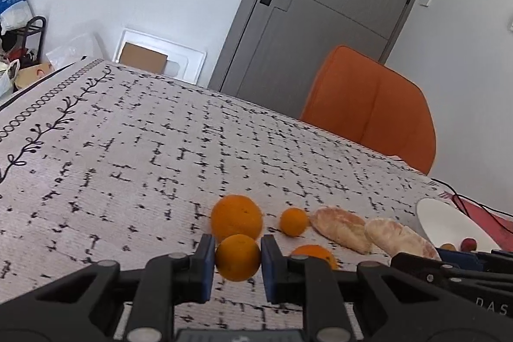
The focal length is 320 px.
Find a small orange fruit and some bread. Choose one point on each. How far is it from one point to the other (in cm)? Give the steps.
Small orange fruit: at (294, 221), depth: about 26.6 cm
Bread: at (393, 237), depth: about 21.6 cm
Offset in the image plane: about 6.8 cm
Depth offset = 26.6 - 21.6 = 5.0 cm
Total distance = sqrt(offset in the image plane^2 + depth offset^2) = sqrt(6.8^2 + 5.0^2) = 8.4 cm
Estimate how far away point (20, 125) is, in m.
0.246
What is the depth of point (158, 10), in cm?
148.7
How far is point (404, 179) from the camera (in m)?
0.498
